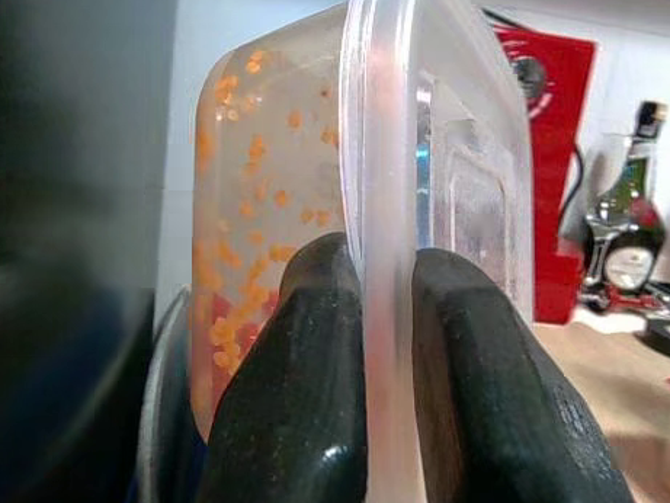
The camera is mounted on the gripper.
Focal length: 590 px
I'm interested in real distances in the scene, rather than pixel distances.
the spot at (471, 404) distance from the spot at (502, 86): 14.4 cm
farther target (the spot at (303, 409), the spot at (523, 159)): the spot at (523, 159)
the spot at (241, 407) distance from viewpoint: 6.3 cm
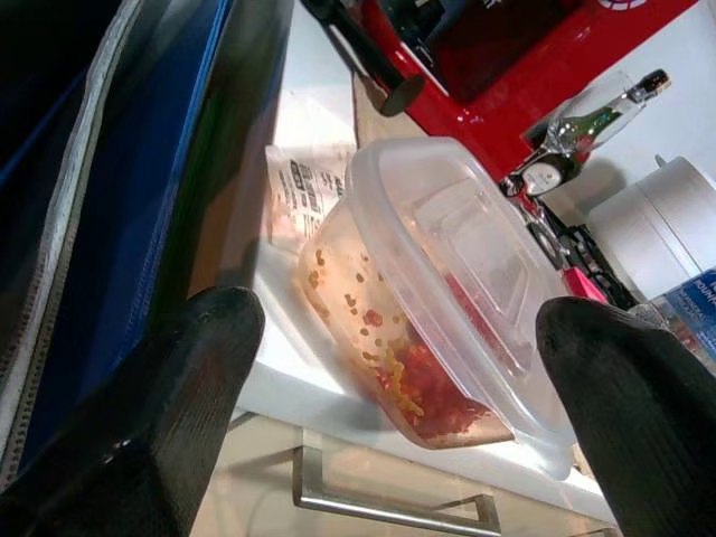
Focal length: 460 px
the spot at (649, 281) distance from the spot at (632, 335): 72.8 cm
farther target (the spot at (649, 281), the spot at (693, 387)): the spot at (649, 281)
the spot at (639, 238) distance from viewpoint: 66.3 cm
